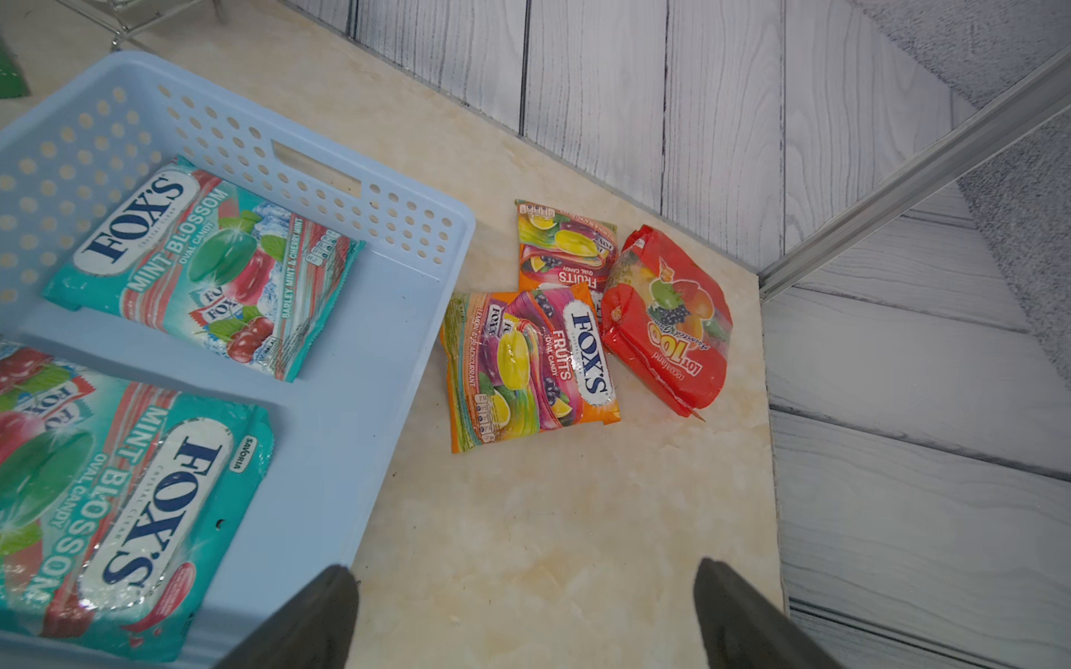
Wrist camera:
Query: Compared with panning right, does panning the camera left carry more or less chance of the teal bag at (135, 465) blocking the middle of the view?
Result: More
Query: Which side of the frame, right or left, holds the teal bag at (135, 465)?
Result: Left
